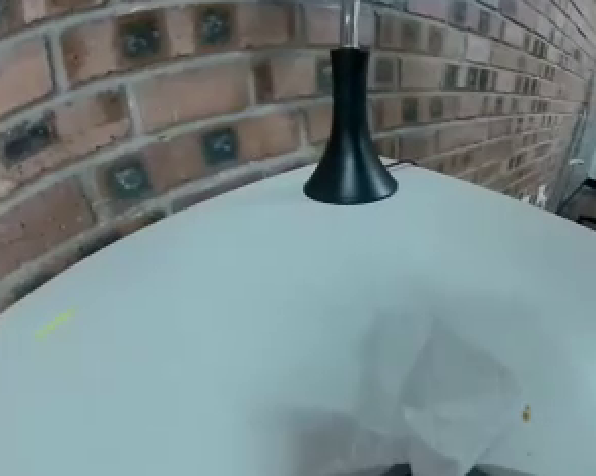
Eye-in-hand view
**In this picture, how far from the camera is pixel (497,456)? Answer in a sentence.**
In this image, the depth of pixel (497,456) is roughly 8.7 cm.

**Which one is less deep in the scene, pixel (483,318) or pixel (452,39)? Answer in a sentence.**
The nearer to the camera, of pixel (483,318) and pixel (452,39), is pixel (483,318).

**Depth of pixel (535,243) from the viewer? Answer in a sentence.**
The distance between the camera and pixel (535,243) comes out to 20.8 cm.

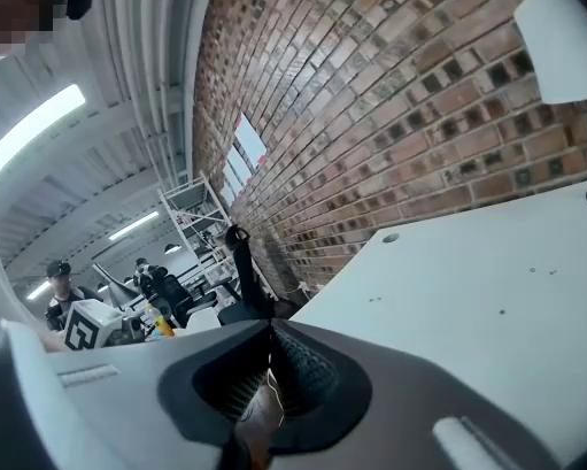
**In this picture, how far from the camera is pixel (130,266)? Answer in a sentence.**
In this image, the depth of pixel (130,266) is roughly 299.9 cm.

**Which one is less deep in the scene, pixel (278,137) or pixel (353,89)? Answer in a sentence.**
The nearer to the camera, of pixel (278,137) and pixel (353,89), is pixel (353,89).

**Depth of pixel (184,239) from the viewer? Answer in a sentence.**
The distance between the camera and pixel (184,239) comes out to 179.3 cm.

